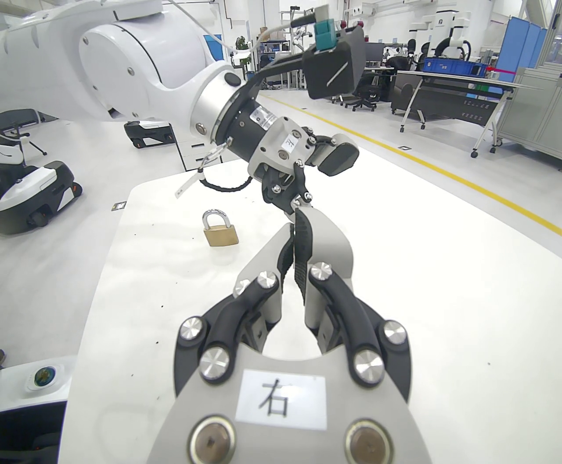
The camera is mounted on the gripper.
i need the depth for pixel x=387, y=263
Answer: 10.4 in.
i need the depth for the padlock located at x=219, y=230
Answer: 12.2 in.
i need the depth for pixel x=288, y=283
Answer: 10.2 in.
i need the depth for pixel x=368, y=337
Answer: 2.6 in.
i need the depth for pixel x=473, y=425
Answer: 5.4 in.
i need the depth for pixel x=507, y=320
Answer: 7.6 in.
